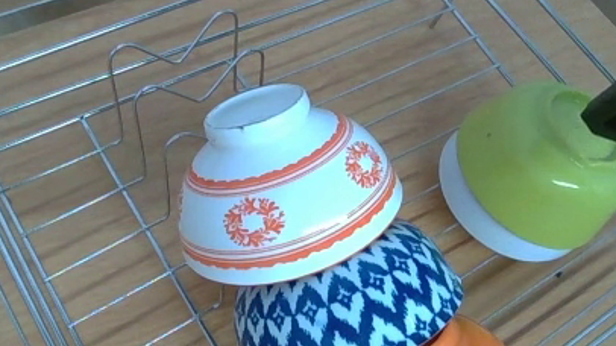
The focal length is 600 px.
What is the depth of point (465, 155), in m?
0.378
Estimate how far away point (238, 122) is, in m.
0.258
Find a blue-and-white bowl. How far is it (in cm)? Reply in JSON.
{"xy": [336, 323], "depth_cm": 24.6}
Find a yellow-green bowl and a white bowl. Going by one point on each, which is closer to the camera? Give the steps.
Yellow-green bowl: pixel (551, 179), depth ≈ 34.2 cm
White bowl: pixel (292, 187), depth ≈ 24.7 cm
Depths: 24.7 < 34.2
Answer: white bowl
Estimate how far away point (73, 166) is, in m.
0.386
